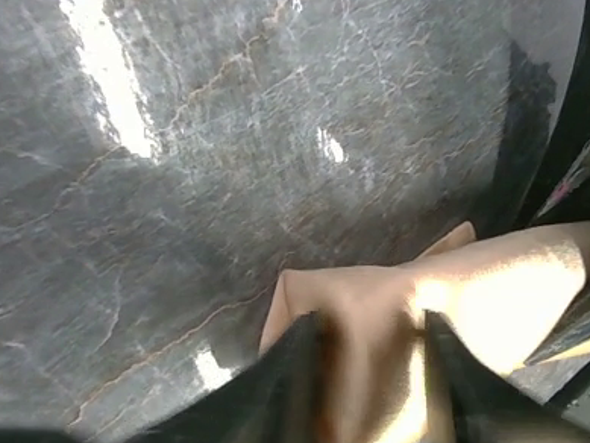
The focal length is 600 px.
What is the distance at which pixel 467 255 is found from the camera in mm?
167

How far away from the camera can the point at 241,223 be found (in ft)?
0.508

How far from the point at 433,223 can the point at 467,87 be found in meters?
0.046

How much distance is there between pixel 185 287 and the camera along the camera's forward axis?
151mm

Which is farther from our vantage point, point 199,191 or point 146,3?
point 199,191

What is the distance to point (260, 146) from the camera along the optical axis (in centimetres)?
15.1

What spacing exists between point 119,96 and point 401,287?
3.00 inches

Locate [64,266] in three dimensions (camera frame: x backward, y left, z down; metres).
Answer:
(-0.132, 0.048, 0.010)

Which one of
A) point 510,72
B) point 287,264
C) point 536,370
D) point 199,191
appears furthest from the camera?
point 536,370

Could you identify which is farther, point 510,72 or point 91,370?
point 510,72

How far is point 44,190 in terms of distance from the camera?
12.5 centimetres

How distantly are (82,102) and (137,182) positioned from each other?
0.066ft

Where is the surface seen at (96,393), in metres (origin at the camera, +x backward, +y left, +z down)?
(-0.146, 0.047, 0.041)

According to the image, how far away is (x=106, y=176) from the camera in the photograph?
13.1cm

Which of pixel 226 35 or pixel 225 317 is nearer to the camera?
pixel 226 35

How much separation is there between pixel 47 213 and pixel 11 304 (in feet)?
0.067

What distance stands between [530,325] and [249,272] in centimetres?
8.6

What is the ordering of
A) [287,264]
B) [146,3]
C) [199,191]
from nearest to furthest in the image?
[146,3] < [199,191] < [287,264]

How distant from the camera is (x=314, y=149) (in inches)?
6.31

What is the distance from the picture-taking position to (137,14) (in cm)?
12.5

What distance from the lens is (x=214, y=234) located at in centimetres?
15.1

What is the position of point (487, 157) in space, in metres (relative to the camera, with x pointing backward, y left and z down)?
(-0.205, -0.068, -0.023)

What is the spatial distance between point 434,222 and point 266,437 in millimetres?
136
